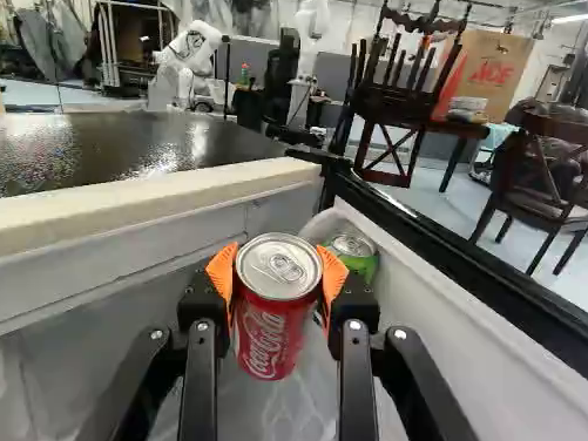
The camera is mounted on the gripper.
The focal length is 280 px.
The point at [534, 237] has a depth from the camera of 2.29 meters.
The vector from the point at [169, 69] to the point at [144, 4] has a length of 2.19 meters.
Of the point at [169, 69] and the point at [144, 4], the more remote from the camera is the point at [144, 4].
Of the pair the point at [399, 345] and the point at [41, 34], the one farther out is the point at [41, 34].
